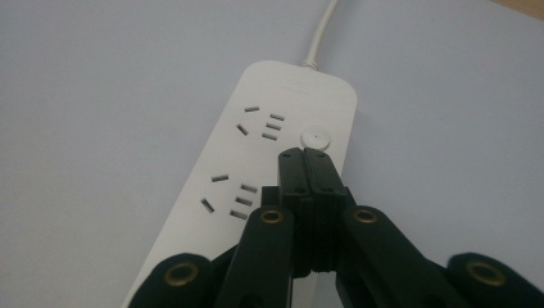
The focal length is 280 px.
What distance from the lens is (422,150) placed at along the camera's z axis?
0.580 feet

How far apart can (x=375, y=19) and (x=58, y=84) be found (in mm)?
248

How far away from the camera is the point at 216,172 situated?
0.421 feet

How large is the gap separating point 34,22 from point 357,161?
265 mm

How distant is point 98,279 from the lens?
133 mm

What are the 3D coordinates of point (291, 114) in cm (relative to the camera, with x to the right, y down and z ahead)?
(1.1, -2.0, 14.6)

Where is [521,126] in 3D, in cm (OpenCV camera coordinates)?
(17.2, -1.9, 19.0)

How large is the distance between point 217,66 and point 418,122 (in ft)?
0.48

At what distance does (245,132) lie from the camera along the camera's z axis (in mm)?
140

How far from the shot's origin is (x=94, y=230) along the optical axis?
5.65 inches

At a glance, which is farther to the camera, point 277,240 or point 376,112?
point 376,112

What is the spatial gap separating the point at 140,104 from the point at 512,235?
0.23m

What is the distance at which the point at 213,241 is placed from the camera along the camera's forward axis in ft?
0.37

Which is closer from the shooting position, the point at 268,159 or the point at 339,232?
the point at 339,232

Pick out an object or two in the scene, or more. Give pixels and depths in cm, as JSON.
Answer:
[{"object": "sockets", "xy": [262, 123], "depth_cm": 14.2}]

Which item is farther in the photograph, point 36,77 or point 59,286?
point 36,77

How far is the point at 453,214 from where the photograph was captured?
0.515 ft

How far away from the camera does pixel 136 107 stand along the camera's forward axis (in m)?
0.18
